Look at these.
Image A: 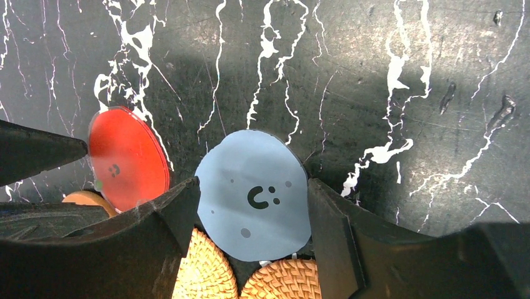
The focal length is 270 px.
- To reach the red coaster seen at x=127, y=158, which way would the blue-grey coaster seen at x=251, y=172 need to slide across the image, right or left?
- Left
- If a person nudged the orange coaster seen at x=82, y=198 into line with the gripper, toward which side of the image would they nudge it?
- Right
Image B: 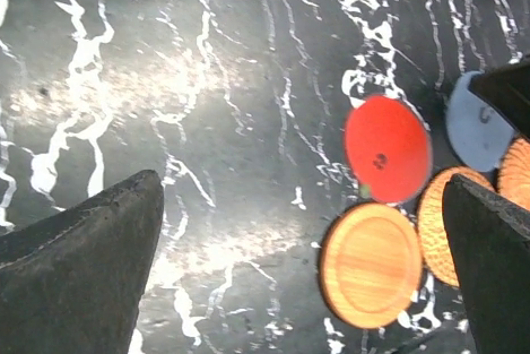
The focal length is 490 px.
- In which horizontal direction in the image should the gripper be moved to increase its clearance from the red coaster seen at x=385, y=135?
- Left
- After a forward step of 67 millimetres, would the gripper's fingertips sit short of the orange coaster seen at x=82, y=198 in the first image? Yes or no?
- No
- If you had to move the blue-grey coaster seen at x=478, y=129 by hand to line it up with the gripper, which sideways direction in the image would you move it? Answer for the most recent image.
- Left
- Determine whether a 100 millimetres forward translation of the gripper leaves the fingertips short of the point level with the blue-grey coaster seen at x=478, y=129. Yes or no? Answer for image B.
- Yes
